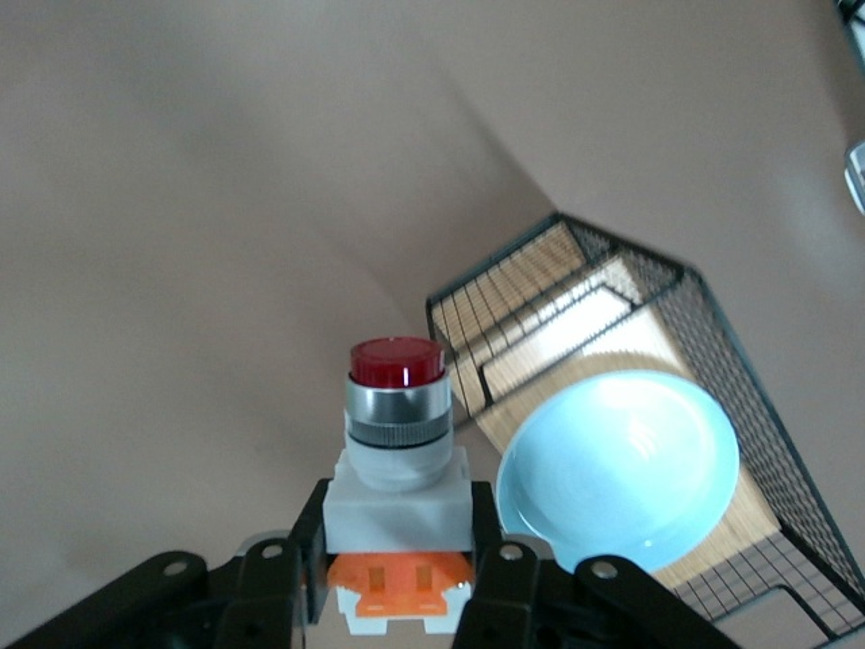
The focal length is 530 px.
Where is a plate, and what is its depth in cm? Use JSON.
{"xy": [621, 468], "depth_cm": 40.7}
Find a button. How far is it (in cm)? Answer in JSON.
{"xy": [396, 440], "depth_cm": 13.0}
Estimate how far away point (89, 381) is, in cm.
52.9
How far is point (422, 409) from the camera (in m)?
0.13
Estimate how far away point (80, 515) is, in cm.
57.7
